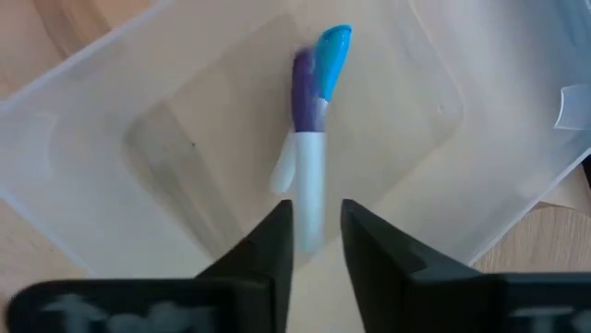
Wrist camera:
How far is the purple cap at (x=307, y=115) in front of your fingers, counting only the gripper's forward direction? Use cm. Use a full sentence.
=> For the fingertips to be even with the purple cap at (x=307, y=115), the arm must advance 4cm.
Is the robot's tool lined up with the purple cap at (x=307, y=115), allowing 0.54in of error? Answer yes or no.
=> No.
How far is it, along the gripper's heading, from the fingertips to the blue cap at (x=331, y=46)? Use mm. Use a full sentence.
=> Measured along the approach axis, the fingertips are short of the blue cap at (x=331, y=46) by 59mm.
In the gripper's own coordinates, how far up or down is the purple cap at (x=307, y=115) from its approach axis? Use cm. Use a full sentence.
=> In the gripper's frame, the vertical correction needed to align with the purple cap at (x=307, y=115) is 3cm up.
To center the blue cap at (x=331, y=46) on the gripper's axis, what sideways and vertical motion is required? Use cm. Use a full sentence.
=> Aligning the claw with the blue cap at (x=331, y=46) in the gripper frame takes 1cm right and 6cm up.
